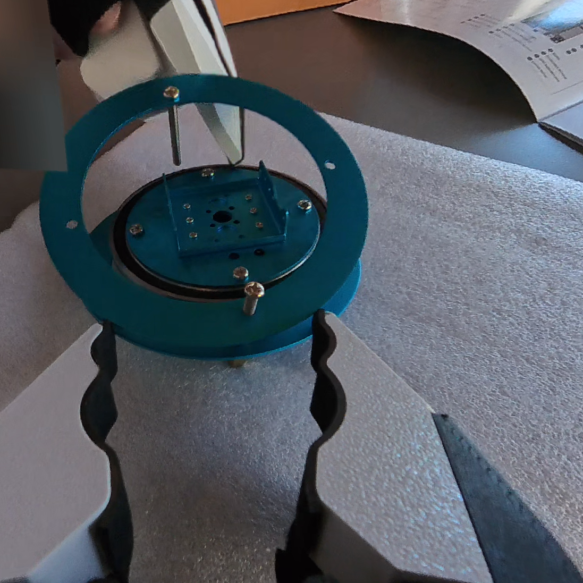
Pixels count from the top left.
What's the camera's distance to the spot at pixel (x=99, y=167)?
about 23.9 cm
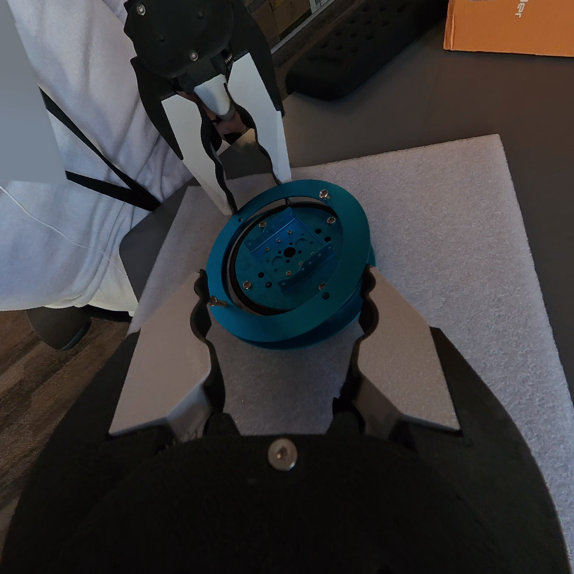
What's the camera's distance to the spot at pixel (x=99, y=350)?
about 122.6 cm
